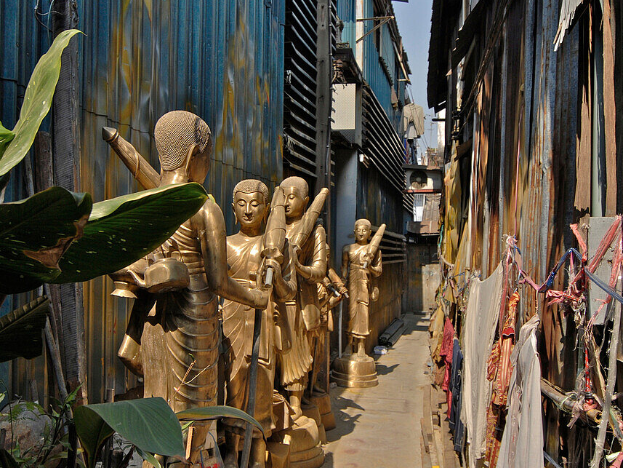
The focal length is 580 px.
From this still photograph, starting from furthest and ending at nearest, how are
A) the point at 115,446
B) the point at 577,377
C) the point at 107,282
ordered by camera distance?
the point at 107,282
the point at 115,446
the point at 577,377

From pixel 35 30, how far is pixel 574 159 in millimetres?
2852

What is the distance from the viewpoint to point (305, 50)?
326 inches

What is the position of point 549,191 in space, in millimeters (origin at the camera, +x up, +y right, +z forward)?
(217, 1228, 2922)

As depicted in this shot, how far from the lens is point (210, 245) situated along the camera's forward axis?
9.34ft

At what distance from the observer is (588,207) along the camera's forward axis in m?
2.41

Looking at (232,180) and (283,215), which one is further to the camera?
(232,180)

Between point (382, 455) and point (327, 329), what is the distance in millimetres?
1620

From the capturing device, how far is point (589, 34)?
2593 millimetres

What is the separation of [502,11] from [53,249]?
16.2ft

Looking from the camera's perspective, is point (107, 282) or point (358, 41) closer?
point (107, 282)

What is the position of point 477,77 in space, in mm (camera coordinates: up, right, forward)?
(1957, 2075, 7130)

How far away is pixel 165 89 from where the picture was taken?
4.49 meters

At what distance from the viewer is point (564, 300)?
2.41m

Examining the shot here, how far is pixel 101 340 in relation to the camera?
3.68m

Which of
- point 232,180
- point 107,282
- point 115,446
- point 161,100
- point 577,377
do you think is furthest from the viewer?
point 232,180

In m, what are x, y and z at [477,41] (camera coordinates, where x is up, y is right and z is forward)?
(2.60, 2.24, 7.68)

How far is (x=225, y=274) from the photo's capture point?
2.91 m

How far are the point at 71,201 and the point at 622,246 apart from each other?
1.90 m

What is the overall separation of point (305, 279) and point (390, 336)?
8.01 meters

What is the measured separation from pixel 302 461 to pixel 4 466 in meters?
4.74

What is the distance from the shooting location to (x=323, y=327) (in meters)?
6.74

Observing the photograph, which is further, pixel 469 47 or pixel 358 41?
pixel 358 41
